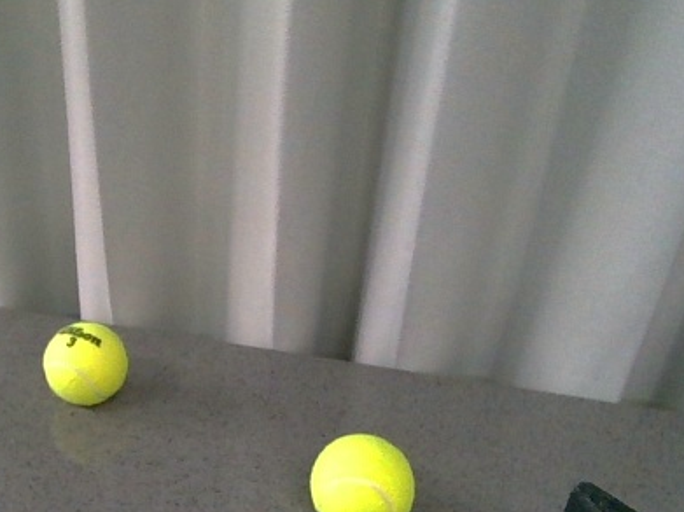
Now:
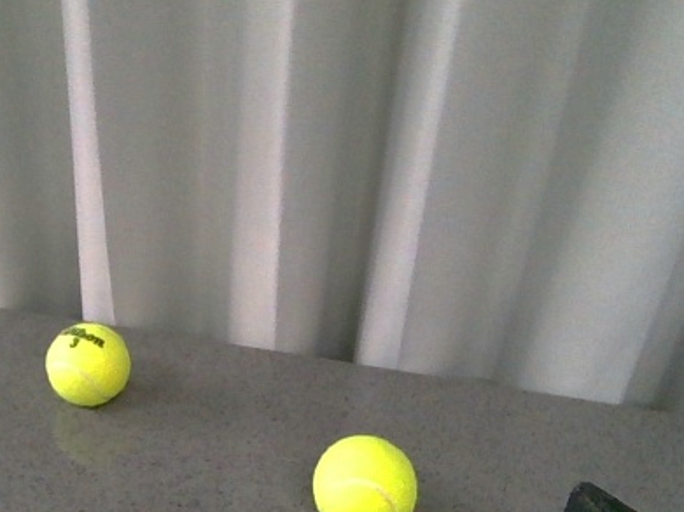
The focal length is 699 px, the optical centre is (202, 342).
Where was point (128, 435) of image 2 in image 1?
[126, 435]
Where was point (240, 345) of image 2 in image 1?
[238, 343]
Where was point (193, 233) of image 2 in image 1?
[190, 232]
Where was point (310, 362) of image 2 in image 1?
[308, 361]
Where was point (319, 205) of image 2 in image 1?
[316, 204]
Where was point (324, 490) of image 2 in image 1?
[321, 488]
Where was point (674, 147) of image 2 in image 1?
[671, 145]
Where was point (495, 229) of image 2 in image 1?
[493, 228]
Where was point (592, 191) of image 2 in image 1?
[589, 189]
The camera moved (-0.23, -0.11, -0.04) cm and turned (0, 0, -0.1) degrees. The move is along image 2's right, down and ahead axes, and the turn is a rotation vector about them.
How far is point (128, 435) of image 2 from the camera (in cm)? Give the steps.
Same point in image 1: (126, 435)
Lens distortion: small
Corrected for the turn = (126, 435) rotated by (0, 0, 0.1) degrees = (126, 435)
Disparity in x = 126 − 128 = -2 px, too small to triangulate
Estimated depth ≈ 56.0 cm
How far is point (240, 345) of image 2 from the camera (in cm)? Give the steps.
Same point in image 1: (238, 343)
Lens distortion: small
Corrected for the turn = (238, 343) rotated by (0, 0, 0.1) degrees = (238, 343)
Disparity in x = 238 − 240 = -2 px, too small to triangulate
Estimated depth ≈ 70.1 cm
